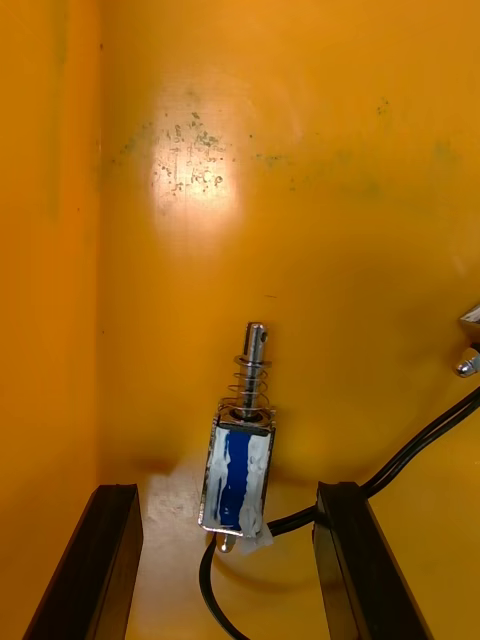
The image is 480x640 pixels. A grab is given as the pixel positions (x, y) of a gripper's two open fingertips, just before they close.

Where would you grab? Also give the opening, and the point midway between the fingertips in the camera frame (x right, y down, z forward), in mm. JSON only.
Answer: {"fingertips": [[158, 454], [317, 422]], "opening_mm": 45, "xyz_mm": [1, 35, 108]}

